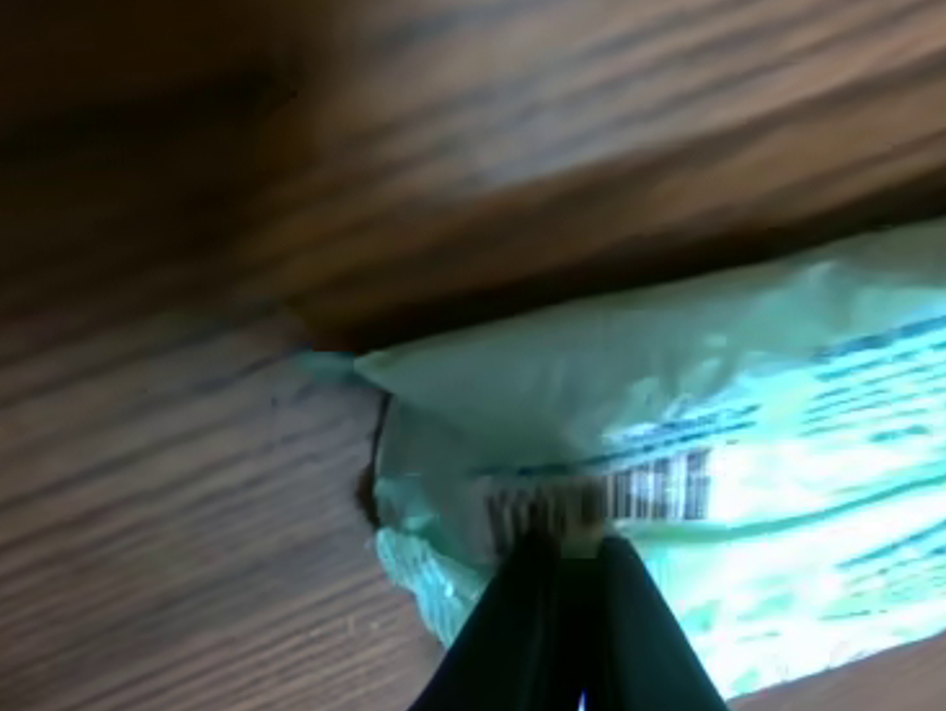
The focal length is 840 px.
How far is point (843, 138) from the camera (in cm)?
9.2
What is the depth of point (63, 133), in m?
0.064
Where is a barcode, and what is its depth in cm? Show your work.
Position in the image: (564, 508)
Opposite edges: (487, 522), (708, 483)
Apparent size = √((708 − 487)² + (522 − 483)²) = 224 px
Actual size ≈ 2.5 cm
Distance = focal length × actual size / apparent size = 840 × 2.5 / 224 = 9.4 cm
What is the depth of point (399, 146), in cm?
7.4
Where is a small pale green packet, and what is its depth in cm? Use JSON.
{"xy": [890, 420], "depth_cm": 9.4}
